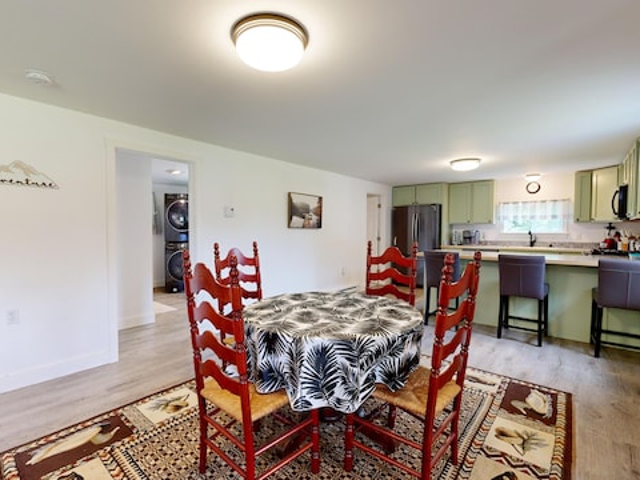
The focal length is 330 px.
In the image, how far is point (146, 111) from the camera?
8.76ft

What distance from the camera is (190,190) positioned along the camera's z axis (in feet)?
11.9

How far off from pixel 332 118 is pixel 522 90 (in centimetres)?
140

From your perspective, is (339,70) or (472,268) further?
(339,70)

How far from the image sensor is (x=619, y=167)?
500 cm

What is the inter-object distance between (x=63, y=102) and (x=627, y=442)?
4.38 meters

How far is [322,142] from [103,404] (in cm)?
309

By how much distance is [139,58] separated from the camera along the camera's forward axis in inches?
72.3

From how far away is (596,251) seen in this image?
17.1 feet

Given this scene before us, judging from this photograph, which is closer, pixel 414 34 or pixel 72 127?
pixel 414 34

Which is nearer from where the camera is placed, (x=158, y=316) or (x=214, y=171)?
(x=214, y=171)

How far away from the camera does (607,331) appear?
3452mm

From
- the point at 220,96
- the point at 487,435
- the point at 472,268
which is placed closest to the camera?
the point at 472,268

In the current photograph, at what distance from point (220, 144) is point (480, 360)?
3.48 meters

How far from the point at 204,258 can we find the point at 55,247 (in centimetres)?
137

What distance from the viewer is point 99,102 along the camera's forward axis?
2.46 meters

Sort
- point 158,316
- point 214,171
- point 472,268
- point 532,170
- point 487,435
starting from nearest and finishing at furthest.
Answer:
point 472,268 < point 487,435 < point 214,171 < point 158,316 < point 532,170

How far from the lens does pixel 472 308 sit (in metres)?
1.68

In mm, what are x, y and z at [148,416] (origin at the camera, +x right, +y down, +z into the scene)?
(-1121, 1150, 2101)

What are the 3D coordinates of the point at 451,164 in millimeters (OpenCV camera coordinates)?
(1827, -1059, 4782)

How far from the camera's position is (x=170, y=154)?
3.32 meters

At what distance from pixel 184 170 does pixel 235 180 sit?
1975 millimetres

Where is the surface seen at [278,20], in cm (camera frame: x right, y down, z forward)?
(-20, -100, 150)
